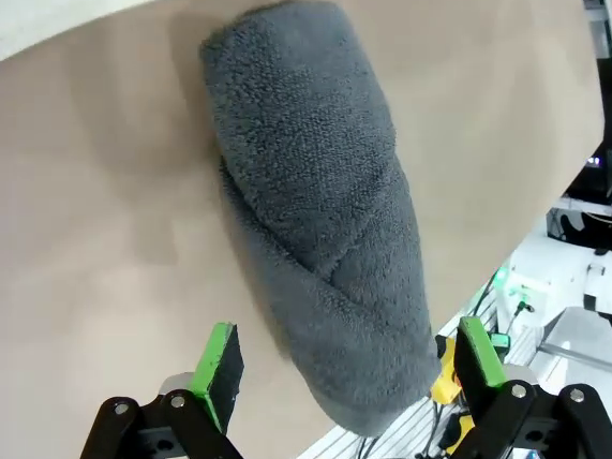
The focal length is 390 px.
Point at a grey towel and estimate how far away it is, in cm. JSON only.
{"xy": [317, 191], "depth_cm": 15.3}
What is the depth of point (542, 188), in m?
0.452
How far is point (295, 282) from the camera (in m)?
0.166
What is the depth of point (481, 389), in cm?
10.3
